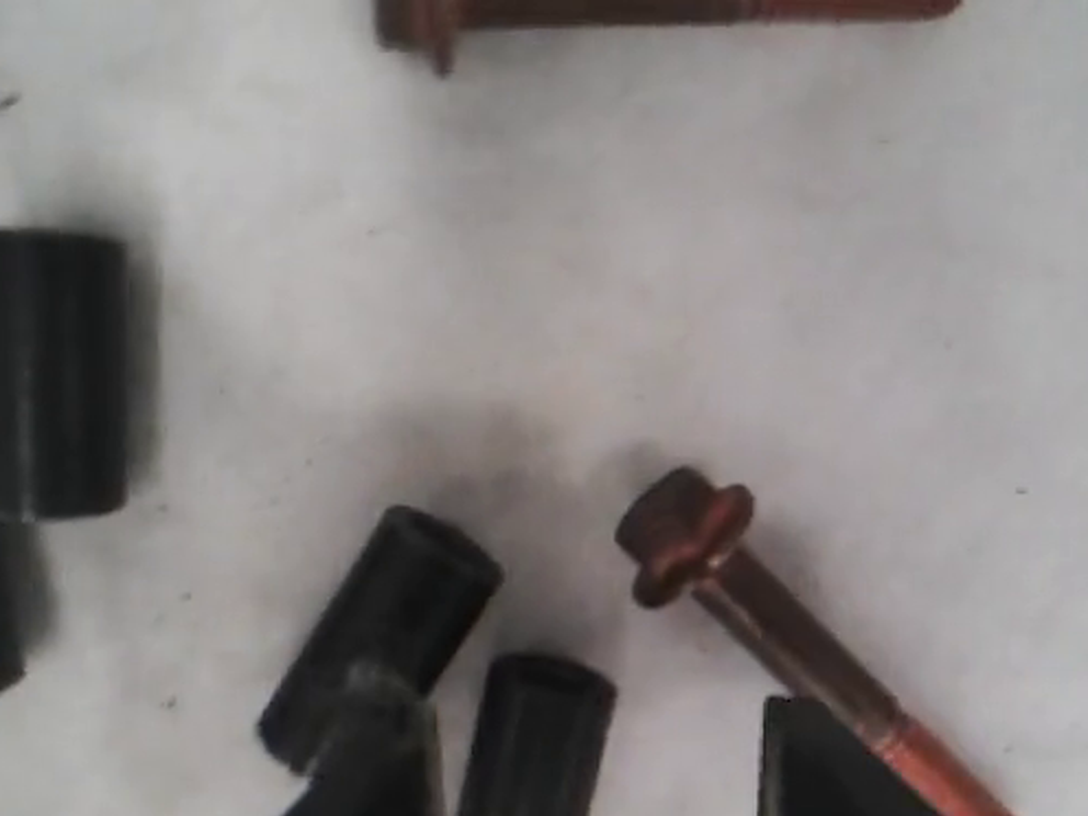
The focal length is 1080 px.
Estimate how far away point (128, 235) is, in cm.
14.0
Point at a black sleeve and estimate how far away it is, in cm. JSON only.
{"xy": [525, 792], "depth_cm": 13.9}
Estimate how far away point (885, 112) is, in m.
0.14
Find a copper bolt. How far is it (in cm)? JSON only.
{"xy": [806, 659], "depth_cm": 14.4}
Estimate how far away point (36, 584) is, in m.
0.14
